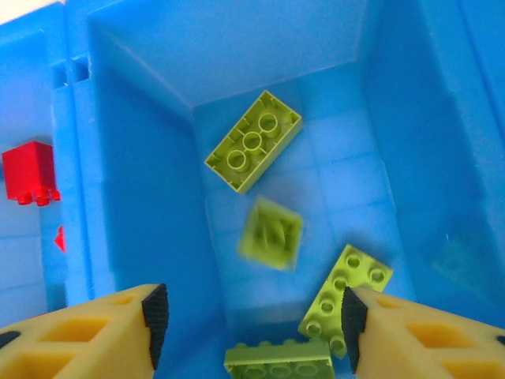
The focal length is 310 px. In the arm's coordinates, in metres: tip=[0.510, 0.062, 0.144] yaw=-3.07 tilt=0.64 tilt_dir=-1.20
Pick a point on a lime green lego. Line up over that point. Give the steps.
Lime green lego: pixel (271, 233)
Spot straight below the gripper: (292, 263)
Error right in the image ≈ -0.009 m
Error up in the image ≈ 0.020 m
Image right, in the arm's axes = (cos(yaw), sin(yaw)) = (cos(-3.07), sin(-3.07)) = (-0.997, -0.072)
Image up, in the arm's axes = (-sin(yaw), cos(yaw)) = (0.072, -0.997)
Move = error right * image right + error up * image up = -0.009 * (-0.997, -0.072) + 0.020 * (0.072, -0.997) = (0.010, -0.019) m
New position = tip + move = (0.510, 0.062) + (0.010, -0.019) = (0.520, 0.043) m
Distance to move = sqrt(0.010^2 + (-0.019)^2) = 0.021 m
Lined up already (within 0.02 m)? 0.021 >= 0.02, so no
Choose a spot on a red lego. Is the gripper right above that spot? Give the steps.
Red lego: pixel (29, 172)
Spot straight below the gripper: (292, 263)
Error right in the image ≈ -0.194 m
Error up in the image ≈ 0.064 m
Image right, in the arm's axes = (cos(yaw), sin(yaw)) = (cos(-3.07), sin(-3.07)) = (-0.997, -0.072)
Image up, in the arm's axes = (-sin(yaw), cos(yaw)) = (0.072, -0.997)
Move = error right * image right + error up * image up = -0.194 * (-0.997, -0.072) + 0.064 * (0.072, -0.997) = (0.198, -0.050) m
New position = tip + move = (0.510, 0.062) + (0.198, -0.050) = (0.708, 0.012) m
Distance to move = sqrt(0.198^2 + (-0.050)^2) = 0.204 m
Lined up (within 0.02 m)? 0.204 >= 0.02, so no
